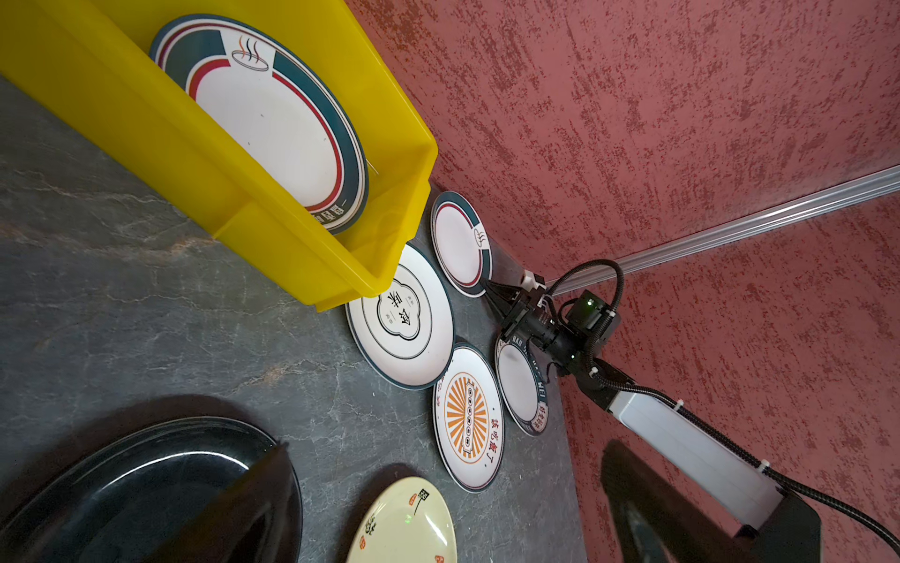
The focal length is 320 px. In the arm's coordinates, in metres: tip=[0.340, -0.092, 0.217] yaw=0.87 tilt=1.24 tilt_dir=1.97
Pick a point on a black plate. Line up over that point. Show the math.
Black plate: pixel (126, 497)
Going straight down, the gripper lands at: (187, 476)
Gap right in the image ≈ -0.026 m
Gap up in the image ≈ -0.010 m
Image right, in the arm's axes = (cos(yaw), sin(yaw)) = (cos(0.87), sin(0.87)) = (0.645, 0.764)
Image up, in the arm's axes = (-sin(yaw), cos(yaw)) = (-0.764, 0.645)
Move = gap right * image right + gap up * image up = -0.026 * (0.645, 0.764) + (-0.010) * (-0.764, 0.645) = (-0.009, -0.026) m
Target = tip + move = (0.340, -0.092) + (-0.009, -0.026) = (0.331, -0.118) m
Length of the move = sqrt((-0.009)^2 + (-0.026)^2) = 0.028 m
Lined up already (within 0.02 m)? 0.028 >= 0.02, so no
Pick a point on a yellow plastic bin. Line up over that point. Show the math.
Yellow plastic bin: pixel (73, 45)
Going straight down, the gripper lands at: (187, 476)
Gap right in the image ≈ -0.134 m
Gap up in the image ≈ 0.174 m
Image right, in the arm's axes = (cos(yaw), sin(yaw)) = (cos(0.87), sin(0.87)) = (0.645, 0.764)
Image up, in the arm's axes = (-sin(yaw), cos(yaw)) = (-0.764, 0.645)
Move = gap right * image right + gap up * image up = -0.134 * (0.645, 0.764) + 0.174 * (-0.764, 0.645) = (-0.219, 0.010) m
Target = tip + move = (0.340, -0.092) + (-0.219, 0.010) = (0.121, -0.082) m
Length of the move = sqrt((-0.219)^2 + 0.010^2) = 0.219 m
Lined up already (within 0.02 m)? 0.219 >= 0.02, so no
